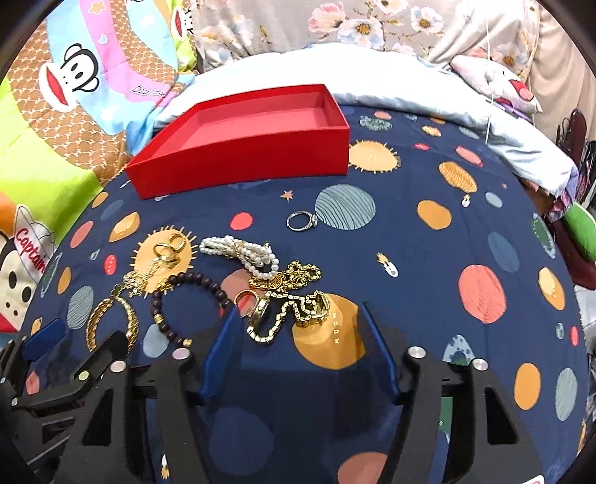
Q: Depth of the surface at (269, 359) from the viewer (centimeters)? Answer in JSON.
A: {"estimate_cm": 12.0}
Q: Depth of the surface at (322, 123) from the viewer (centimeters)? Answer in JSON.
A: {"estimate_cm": 30.6}
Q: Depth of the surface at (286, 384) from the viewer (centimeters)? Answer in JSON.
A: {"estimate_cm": 11.0}
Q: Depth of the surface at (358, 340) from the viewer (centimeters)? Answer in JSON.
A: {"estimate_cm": 12.2}
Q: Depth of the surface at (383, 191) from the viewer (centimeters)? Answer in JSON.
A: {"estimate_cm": 19.8}
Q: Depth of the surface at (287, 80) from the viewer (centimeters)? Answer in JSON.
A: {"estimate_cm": 42.4}
